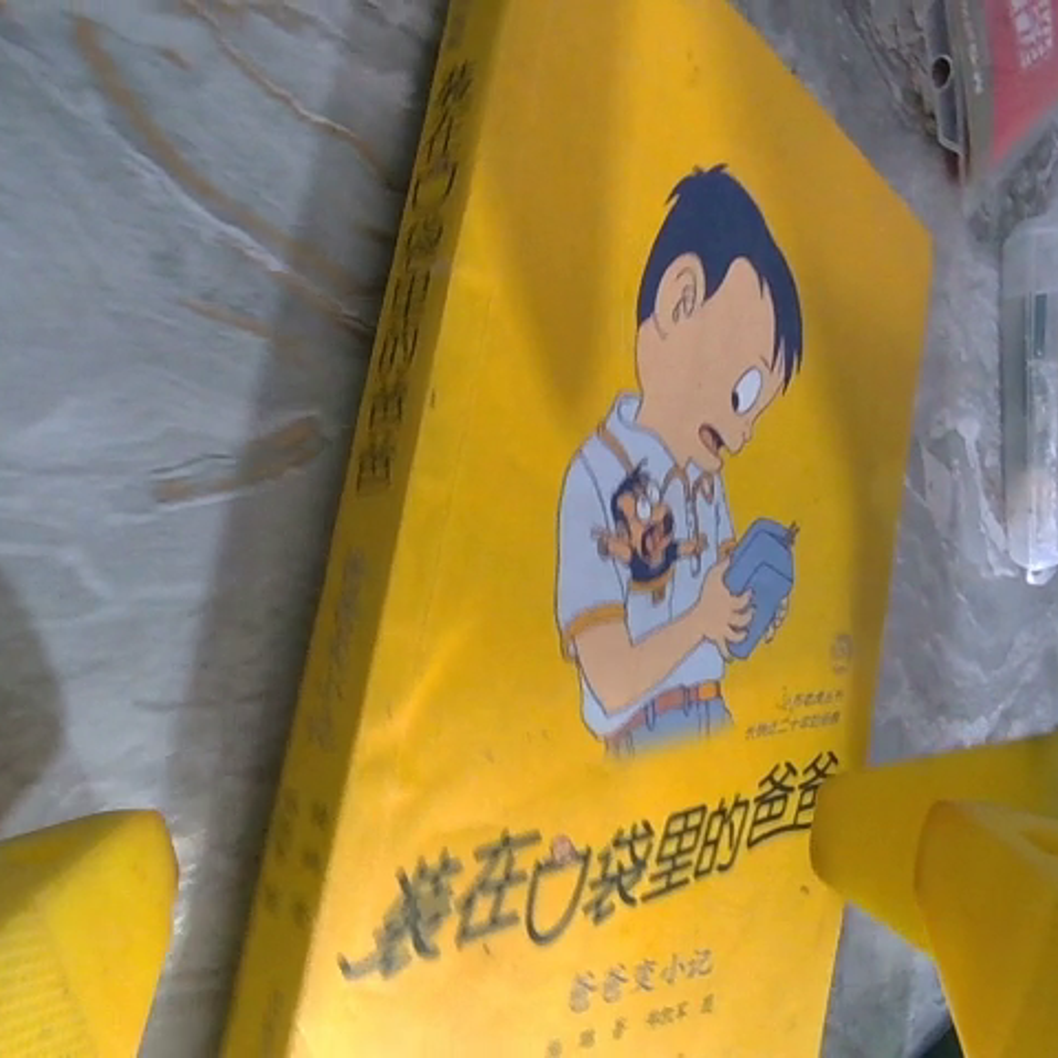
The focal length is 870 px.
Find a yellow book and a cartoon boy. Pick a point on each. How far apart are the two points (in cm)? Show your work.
Yellow book: at (589, 682), depth ≈ 13.8 cm
Cartoon boy: at (653, 622), depth ≈ 14.8 cm
Difference across the image ≈ 1.4 cm
Depth difference = 14.8 - 13.8 = 1.0 cm
Distance = √(difference across the image² + depth difference²) = √(1.4² + 1.0²) = 1.7 cm
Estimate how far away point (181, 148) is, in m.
0.099
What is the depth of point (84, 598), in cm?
9.6
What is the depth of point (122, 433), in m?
0.097
